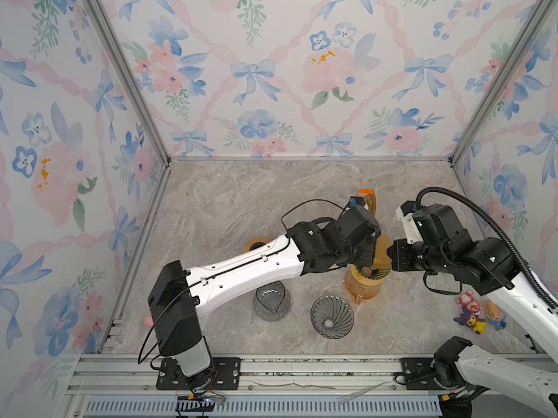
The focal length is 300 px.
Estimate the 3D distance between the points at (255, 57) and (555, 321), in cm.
94.4
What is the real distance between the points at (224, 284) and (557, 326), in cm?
46.9
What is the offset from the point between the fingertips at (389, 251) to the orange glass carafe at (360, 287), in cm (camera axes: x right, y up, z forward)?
-4.6, -12.1, 10.1
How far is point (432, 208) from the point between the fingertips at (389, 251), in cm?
20.7
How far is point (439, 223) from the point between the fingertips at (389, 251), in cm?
22.9
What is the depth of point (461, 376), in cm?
64.0
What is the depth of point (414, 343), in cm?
80.9
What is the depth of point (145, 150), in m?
1.149
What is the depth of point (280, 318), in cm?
83.1
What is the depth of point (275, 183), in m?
1.169
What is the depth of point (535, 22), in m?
0.850
